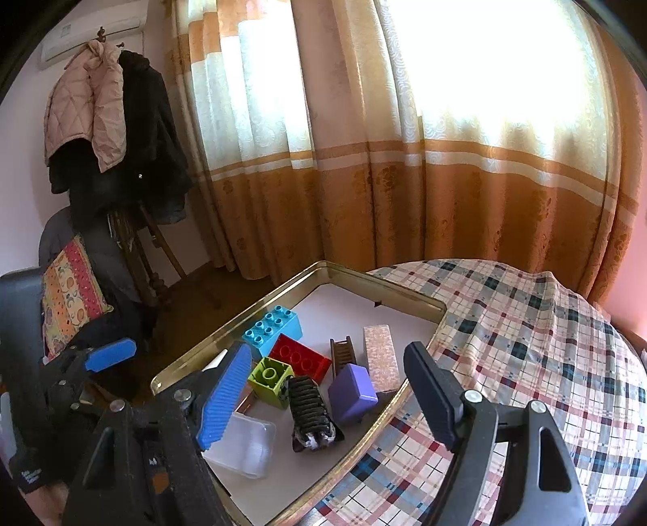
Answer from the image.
[request] How far back is the surface at (266, 168) relative to the surface at (472, 107), as seen by the camera, in cm?
[reply] My estimate is 52.6 cm.
[request] What's the distance to the surface at (399, 97) from the camera position, in cm?
[reply] The camera is 49.7 cm from the surface at (399, 97).
[request] What's the camera's distance to the surface at (129, 251), in cm?
[reply] I'd estimate 95.7 cm.
